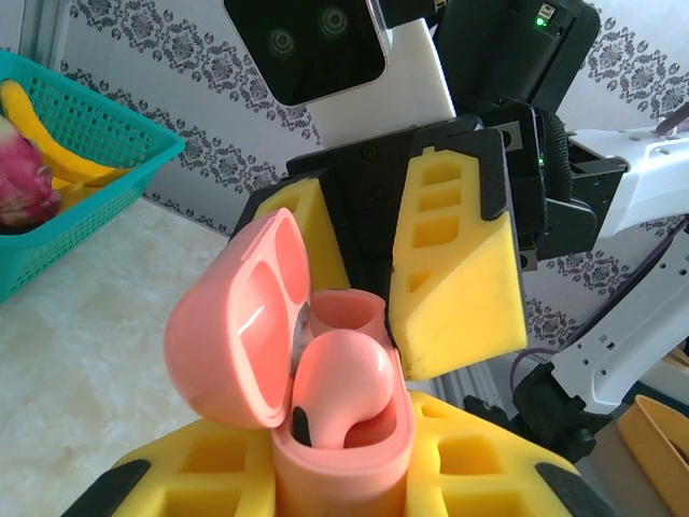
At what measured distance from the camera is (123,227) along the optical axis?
1.779 feet

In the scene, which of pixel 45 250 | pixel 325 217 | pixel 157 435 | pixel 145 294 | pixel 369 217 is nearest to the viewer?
pixel 325 217

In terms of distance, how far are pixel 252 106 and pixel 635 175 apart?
523mm

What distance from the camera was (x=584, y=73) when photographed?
1.912 feet

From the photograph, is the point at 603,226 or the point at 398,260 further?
the point at 603,226

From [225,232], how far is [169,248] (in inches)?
7.10

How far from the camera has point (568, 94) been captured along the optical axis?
0.596 m

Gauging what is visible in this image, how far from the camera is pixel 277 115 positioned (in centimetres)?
63.6

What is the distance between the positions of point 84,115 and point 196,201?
201 millimetres

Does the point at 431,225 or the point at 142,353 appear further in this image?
the point at 142,353

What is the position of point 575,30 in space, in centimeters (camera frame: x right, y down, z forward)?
(11.1, -10.7, 19.5)

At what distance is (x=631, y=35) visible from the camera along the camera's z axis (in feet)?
1.836

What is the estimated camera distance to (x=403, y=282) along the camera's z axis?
0.294 feet

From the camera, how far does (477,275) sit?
0.293ft

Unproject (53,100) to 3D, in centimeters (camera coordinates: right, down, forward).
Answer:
(-37.9, -21.5, 55.9)

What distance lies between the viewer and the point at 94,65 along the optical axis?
61.2 centimetres

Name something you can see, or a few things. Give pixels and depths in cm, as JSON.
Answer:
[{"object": "open pink charging case", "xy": [230, 327], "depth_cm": 5.4}]
